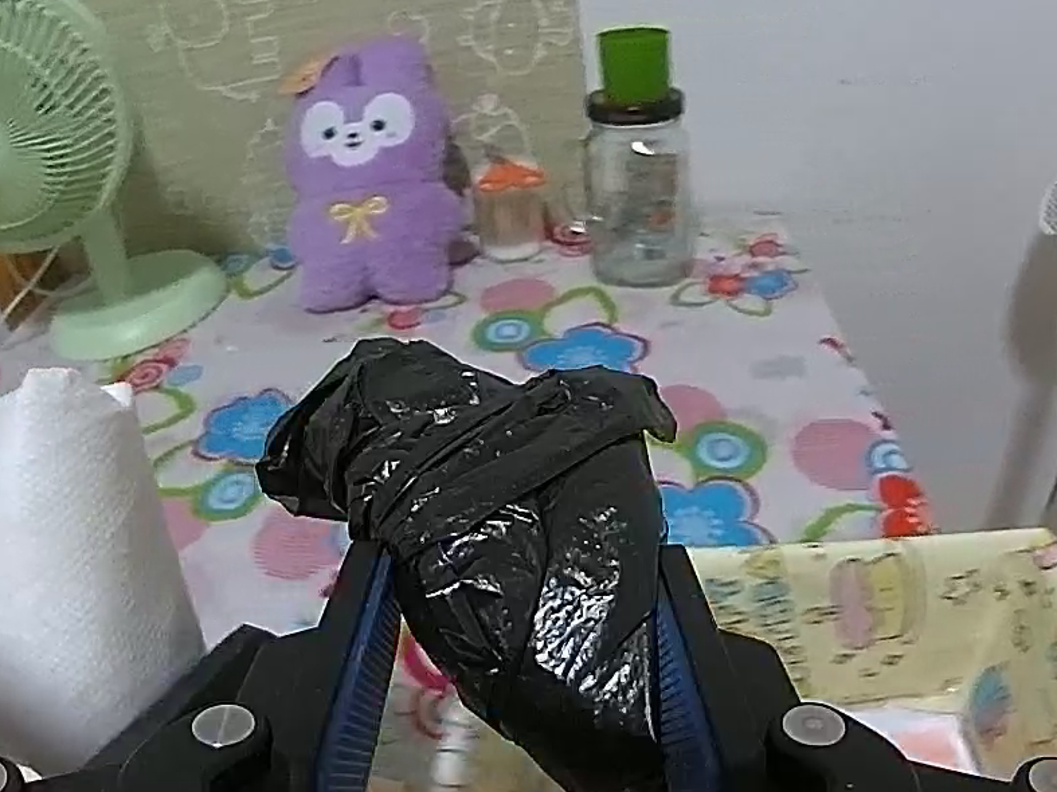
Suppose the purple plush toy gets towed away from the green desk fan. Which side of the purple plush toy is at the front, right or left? Right.
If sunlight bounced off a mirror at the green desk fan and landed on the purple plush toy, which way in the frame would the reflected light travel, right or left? Right.
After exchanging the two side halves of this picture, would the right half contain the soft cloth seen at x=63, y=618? Yes.
